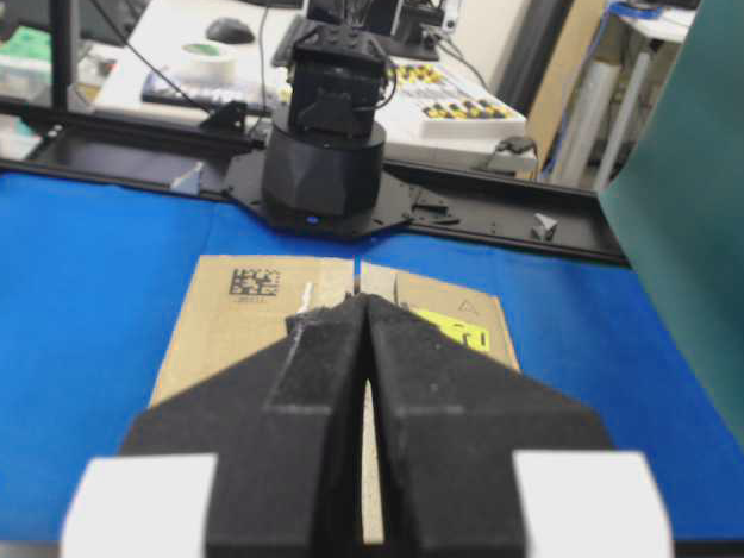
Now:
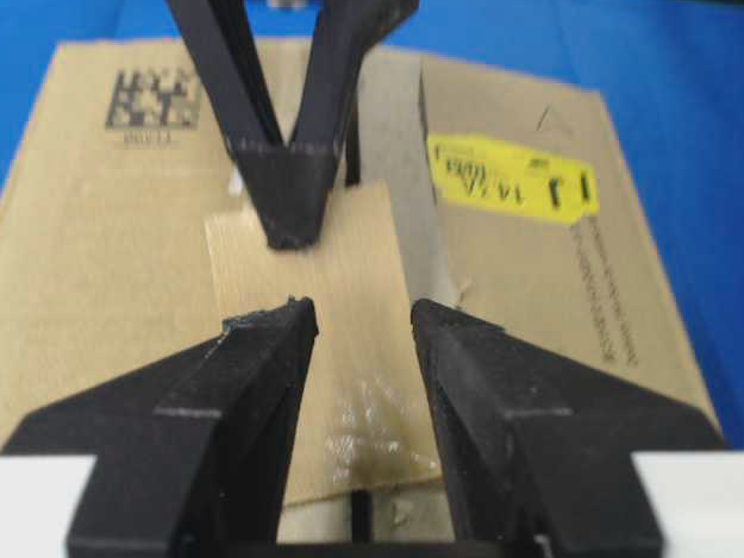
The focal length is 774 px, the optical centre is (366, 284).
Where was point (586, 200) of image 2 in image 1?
[483, 344]
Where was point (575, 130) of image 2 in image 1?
[480, 312]
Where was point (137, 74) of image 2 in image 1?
[244, 270]
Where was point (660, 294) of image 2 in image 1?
hidden
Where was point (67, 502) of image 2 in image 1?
on the gripper
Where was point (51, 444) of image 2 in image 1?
on the gripper
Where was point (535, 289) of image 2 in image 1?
hidden
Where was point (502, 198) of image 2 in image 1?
hidden
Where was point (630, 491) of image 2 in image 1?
on the gripper
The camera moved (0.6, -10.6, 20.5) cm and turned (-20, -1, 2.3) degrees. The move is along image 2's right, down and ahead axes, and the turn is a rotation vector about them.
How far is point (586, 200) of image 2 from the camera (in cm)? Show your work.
Same point in image 1: (483, 344)
Lens distortion: small
Corrected for the turn = (483, 344) rotated by (20, 1, -2.3) degrees = (498, 63)
Parallax in y = 63 − 200 = -137 px
Pixels from centre = 63 − 284 = -221 px
Depth = (focal length × move down − pixels from centre × move ahead) / parallax = (774 × (-10.6) − (-221) × 20.5) / (-137) = (-8204.4 − (-4530.5)) / (-137) = -3673.9 / (-137) = 26.8 cm
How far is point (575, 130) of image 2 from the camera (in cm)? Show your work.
Same point in image 1: (480, 312)
Lens distortion: small
Corrected for the turn = (480, 312) rotated by (20, 1, -2.3) degrees = (496, 28)
Parallax in y = 28 − 130 = -102 px
Pixels from centre = 28 − 284 = -256 px
Depth = (focal length × move down − pixels from centre × move ahead) / parallax = (774 × (-10.6) − (-256) × 20.5) / (-102) = (-8204.4 − (-5248)) / (-102) = -2956.4 / (-102) = 29.0 cm
